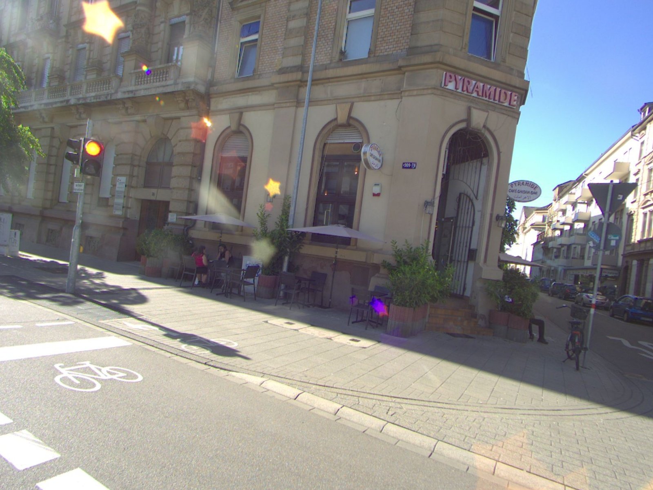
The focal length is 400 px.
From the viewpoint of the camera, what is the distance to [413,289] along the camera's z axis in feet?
28.5

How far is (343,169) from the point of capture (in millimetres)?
11483

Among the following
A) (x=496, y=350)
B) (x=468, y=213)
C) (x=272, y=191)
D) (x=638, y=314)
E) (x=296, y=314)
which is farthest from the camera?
(x=638, y=314)

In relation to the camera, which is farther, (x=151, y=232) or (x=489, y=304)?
(x=151, y=232)

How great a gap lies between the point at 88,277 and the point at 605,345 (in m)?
15.6

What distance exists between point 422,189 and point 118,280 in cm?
854

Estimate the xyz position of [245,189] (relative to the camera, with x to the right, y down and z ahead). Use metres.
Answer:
(-2.63, -1.73, 12.95)

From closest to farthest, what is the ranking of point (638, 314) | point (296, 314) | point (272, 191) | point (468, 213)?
point (296, 314) < point (468, 213) < point (272, 191) < point (638, 314)

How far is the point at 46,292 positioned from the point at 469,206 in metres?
10.5

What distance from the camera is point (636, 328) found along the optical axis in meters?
19.5

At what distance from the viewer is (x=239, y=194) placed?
1328 centimetres

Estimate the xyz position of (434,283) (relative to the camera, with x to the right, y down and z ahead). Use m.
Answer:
(2.40, 0.85, 9.12)

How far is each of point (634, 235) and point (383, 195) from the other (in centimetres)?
3337

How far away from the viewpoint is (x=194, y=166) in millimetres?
14146

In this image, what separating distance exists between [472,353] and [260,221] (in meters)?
7.30

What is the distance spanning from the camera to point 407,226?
398 inches

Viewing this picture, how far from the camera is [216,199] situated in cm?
1377

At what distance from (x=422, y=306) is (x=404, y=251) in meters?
1.75

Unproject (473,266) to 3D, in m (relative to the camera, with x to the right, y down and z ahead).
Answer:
(3.91, 0.56, 10.93)

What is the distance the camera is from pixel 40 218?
1911cm

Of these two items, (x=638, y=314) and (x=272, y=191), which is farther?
(x=638, y=314)

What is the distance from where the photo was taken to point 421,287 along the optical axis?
8.70 m

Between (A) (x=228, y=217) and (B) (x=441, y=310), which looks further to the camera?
(A) (x=228, y=217)
